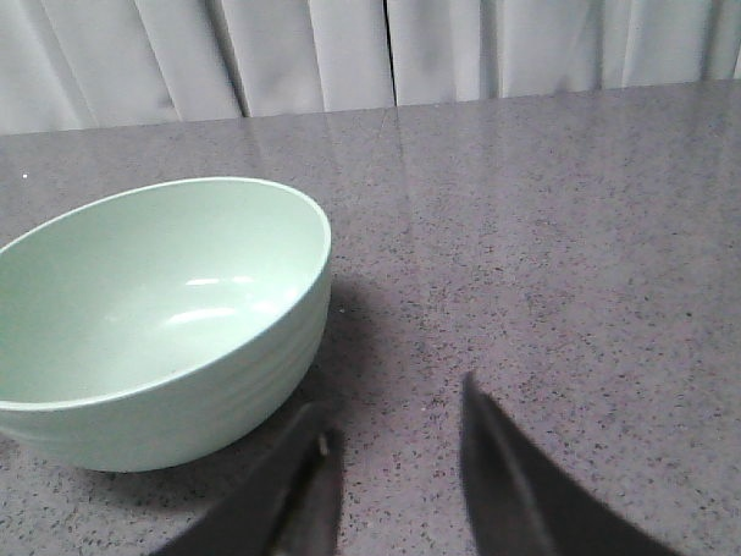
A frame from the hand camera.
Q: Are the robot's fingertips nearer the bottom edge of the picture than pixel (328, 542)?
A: No.
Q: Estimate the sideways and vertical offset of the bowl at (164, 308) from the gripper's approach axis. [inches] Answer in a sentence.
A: To center the bowl at (164, 308) on the tool axis, the gripper moves 6.0 in left and 3.5 in down.
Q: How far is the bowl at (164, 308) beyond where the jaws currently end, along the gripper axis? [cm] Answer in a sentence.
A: To be level with the bowl at (164, 308), the gripper must still advance 27.1 cm.
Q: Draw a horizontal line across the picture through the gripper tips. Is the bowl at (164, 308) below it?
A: No.
